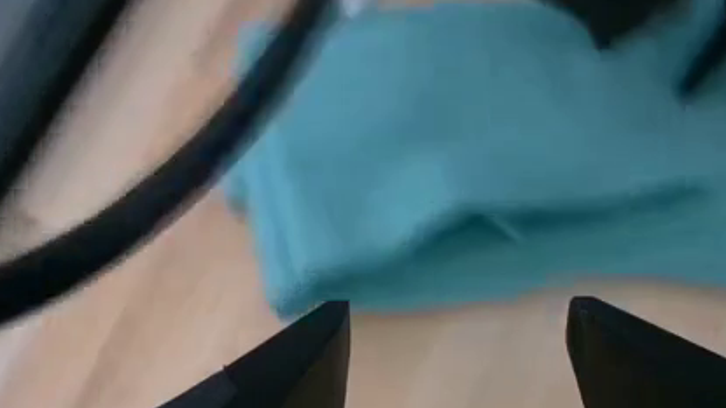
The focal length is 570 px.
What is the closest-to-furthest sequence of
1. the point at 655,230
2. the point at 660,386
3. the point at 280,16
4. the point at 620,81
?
the point at 660,386 → the point at 655,230 → the point at 620,81 → the point at 280,16

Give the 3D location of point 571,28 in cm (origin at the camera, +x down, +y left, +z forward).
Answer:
(-7.5, -9.0, 24.0)

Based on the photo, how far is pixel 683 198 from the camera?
0.205 m

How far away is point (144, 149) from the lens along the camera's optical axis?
288mm

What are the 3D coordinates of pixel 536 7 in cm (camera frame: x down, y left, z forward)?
(-8.7, -7.7, 24.9)

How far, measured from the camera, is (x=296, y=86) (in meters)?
0.272

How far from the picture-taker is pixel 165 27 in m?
0.309

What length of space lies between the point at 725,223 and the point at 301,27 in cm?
20.6

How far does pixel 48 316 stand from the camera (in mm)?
274

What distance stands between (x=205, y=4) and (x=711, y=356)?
29.3cm

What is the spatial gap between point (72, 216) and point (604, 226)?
0.809ft

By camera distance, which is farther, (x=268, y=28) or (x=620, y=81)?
(x=268, y=28)

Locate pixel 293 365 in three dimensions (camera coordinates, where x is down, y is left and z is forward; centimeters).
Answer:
(2.2, 0.9, 7.6)

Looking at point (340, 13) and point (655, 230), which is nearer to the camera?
point (655, 230)

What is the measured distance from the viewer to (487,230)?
0.225 m

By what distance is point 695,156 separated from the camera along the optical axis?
0.208 meters

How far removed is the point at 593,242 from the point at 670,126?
5.6cm

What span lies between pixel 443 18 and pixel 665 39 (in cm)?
9.6

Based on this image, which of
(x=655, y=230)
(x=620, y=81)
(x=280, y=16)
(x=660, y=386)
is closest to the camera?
(x=660, y=386)

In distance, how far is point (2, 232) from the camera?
29.8 centimetres

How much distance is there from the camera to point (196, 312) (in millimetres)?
252

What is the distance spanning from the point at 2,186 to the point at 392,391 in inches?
8.82

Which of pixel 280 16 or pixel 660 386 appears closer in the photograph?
pixel 660 386
